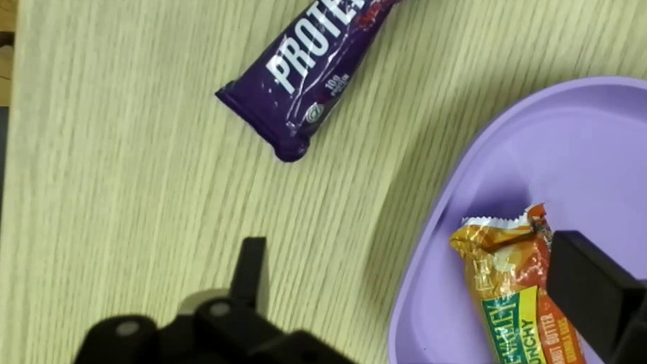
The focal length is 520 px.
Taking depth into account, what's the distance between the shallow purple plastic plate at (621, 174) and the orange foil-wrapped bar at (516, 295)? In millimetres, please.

78 millimetres.

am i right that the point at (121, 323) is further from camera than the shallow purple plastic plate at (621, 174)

No.

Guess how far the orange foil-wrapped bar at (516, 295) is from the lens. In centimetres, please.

23.1 centimetres.

